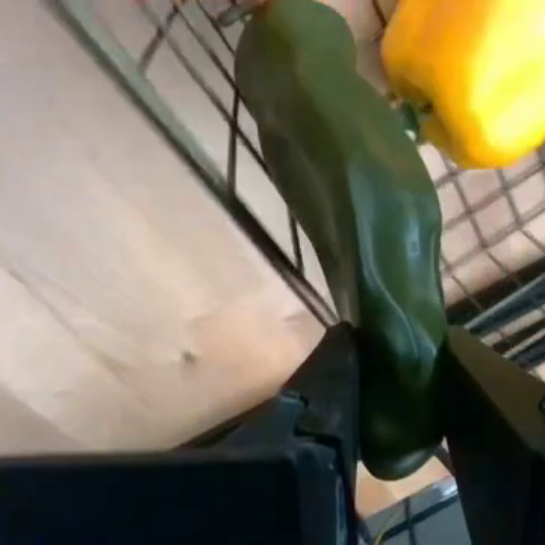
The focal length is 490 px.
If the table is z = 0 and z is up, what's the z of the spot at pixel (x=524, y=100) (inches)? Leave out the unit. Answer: 2.8
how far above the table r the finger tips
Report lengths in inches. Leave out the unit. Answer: 5.9
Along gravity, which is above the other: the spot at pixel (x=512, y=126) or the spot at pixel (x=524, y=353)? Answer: spot at pixel (x=512, y=126)
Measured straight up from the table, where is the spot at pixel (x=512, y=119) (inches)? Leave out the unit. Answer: 2.8
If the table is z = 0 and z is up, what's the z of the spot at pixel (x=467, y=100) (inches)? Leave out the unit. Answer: 2.6
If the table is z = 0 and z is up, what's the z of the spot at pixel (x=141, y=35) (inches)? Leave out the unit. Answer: 0.0
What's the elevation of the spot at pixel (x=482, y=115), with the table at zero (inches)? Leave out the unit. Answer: 2.7
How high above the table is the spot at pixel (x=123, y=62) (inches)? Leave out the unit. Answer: 0.0
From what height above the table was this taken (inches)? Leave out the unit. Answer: 9.0
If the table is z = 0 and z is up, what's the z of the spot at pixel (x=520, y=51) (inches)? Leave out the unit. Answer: 2.7
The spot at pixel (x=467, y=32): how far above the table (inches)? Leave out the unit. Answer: 2.4
